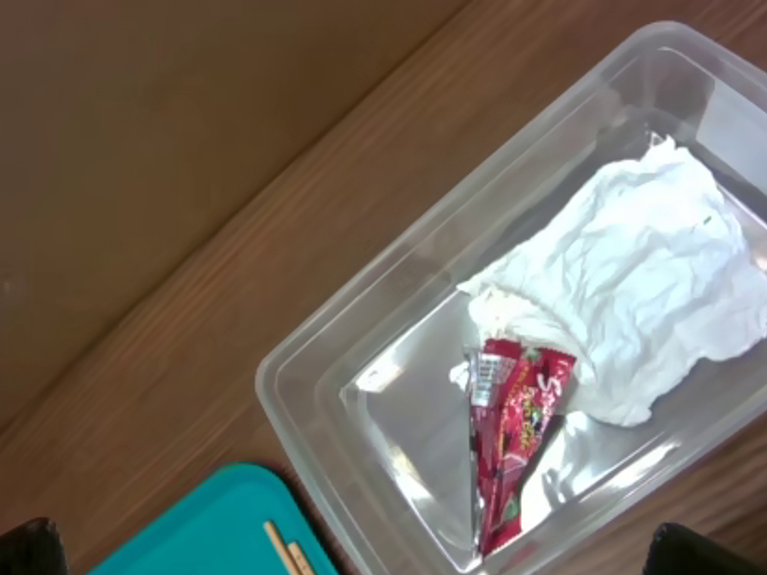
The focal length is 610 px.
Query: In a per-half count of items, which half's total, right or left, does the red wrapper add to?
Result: right
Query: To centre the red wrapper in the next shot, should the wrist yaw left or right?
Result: right
